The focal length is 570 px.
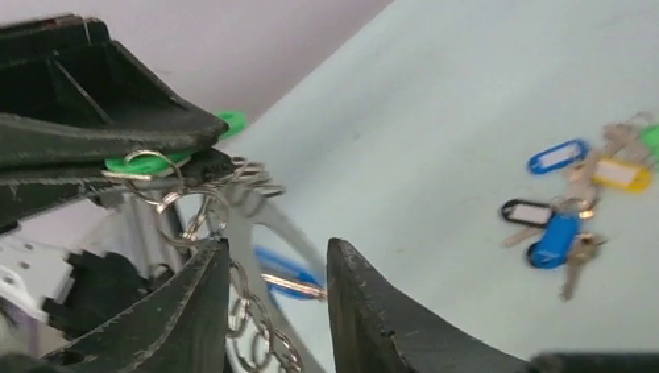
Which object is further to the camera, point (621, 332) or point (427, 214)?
point (427, 214)

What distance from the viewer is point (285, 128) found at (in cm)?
73.4

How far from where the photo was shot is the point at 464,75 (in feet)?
2.005

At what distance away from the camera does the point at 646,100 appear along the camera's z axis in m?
0.480

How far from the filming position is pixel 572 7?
0.585 meters

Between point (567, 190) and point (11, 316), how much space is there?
77.8 cm

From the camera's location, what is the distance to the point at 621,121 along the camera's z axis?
480mm

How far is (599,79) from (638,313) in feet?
0.723

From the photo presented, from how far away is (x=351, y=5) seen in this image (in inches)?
32.36

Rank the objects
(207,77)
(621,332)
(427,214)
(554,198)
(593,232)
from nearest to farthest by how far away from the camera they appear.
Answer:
(621,332)
(593,232)
(554,198)
(427,214)
(207,77)

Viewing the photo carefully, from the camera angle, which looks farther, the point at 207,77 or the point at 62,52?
the point at 207,77

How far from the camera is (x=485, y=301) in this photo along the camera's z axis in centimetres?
44.9

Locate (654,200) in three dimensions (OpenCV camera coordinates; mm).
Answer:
(233, 11, 428)

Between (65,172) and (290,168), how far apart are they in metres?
0.512

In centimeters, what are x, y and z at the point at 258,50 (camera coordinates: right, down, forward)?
(-10.2, -19.3, 80.0)

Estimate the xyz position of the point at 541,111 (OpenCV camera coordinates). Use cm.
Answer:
(18.9, -6.8, 52.9)

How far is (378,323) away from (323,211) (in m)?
0.515

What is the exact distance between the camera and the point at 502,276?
1.491 ft

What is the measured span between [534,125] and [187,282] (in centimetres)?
47.4

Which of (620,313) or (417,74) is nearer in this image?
(620,313)

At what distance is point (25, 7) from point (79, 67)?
55.3 centimetres

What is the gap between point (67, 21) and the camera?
20.1cm

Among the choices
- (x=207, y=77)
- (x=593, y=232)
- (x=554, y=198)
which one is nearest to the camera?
(x=593, y=232)
